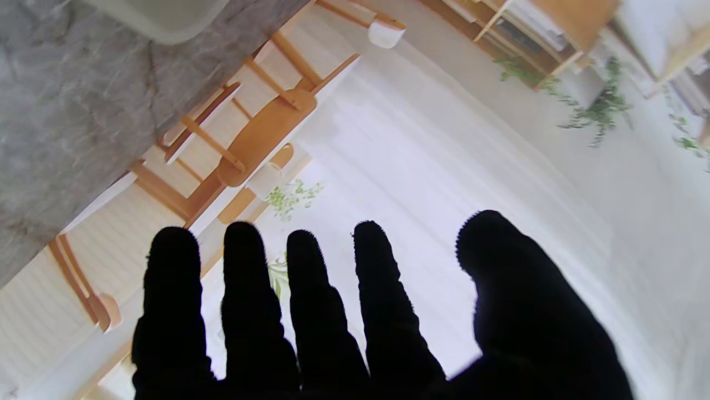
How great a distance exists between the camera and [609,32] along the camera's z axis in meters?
0.48

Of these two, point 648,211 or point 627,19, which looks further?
point 627,19

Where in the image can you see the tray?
(161, 16)

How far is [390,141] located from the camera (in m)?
0.42

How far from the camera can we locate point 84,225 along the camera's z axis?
1.308 ft

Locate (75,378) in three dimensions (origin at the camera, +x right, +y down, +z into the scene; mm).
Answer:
(-337, 218, 367)

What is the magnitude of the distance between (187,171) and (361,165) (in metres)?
0.25

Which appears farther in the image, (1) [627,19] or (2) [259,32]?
(1) [627,19]

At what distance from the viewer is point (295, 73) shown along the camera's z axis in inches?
17.32

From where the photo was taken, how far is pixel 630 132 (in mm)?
455

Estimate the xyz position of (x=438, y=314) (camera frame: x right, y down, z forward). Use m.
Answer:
(0.119, 0.147, 0.395)

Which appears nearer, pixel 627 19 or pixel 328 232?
pixel 328 232

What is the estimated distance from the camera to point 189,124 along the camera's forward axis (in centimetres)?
43.4

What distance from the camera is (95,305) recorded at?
383 mm

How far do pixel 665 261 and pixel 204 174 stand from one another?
68.5 centimetres

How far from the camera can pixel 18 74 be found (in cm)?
19.5

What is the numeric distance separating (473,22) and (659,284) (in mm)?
469

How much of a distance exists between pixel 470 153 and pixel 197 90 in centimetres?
37.7
